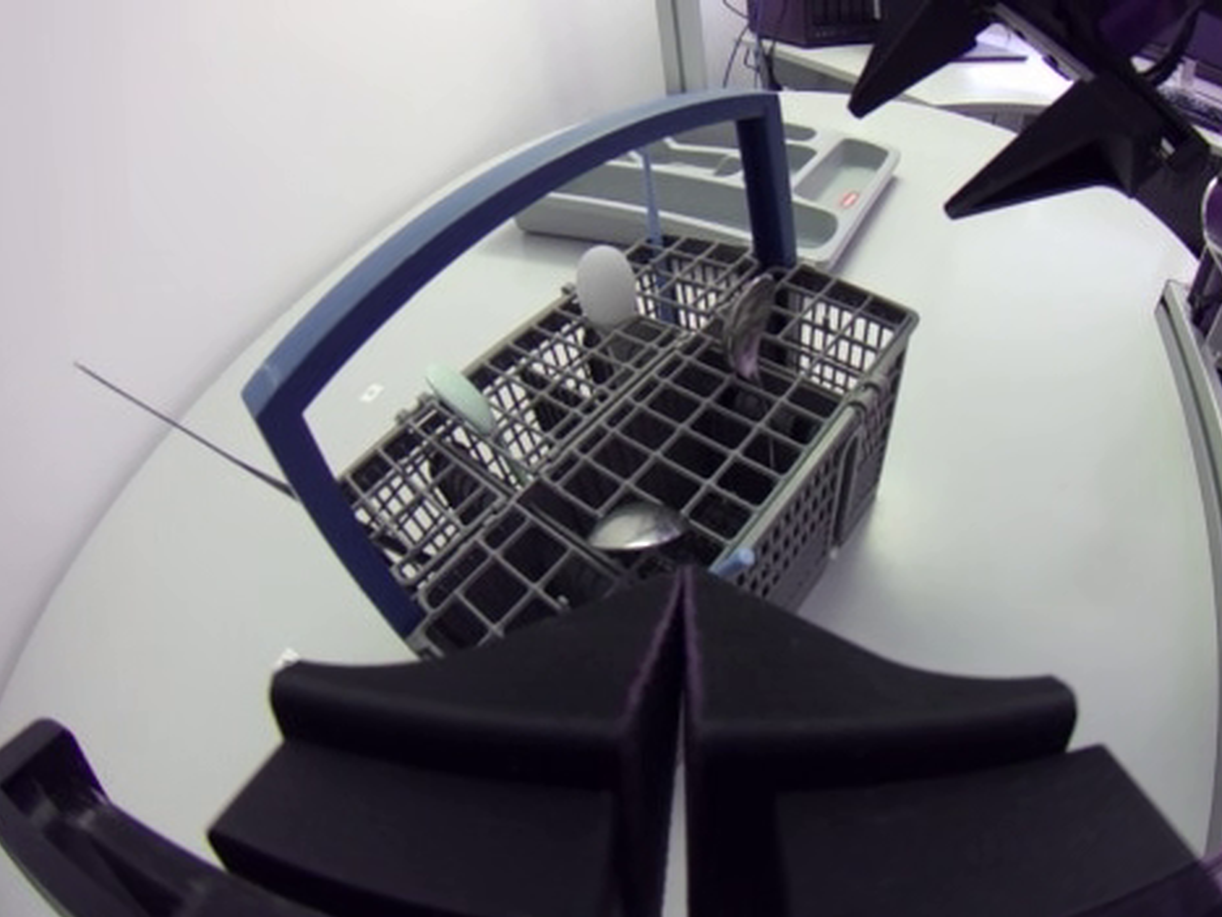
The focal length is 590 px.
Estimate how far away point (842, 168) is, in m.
0.613
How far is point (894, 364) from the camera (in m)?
0.234
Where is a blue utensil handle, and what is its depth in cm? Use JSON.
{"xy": [460, 220], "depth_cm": 12.8}
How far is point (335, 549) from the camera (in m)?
0.134
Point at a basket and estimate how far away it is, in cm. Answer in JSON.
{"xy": [460, 513], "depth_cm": 19.5}
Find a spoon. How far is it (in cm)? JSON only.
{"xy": [641, 526], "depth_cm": 16.7}
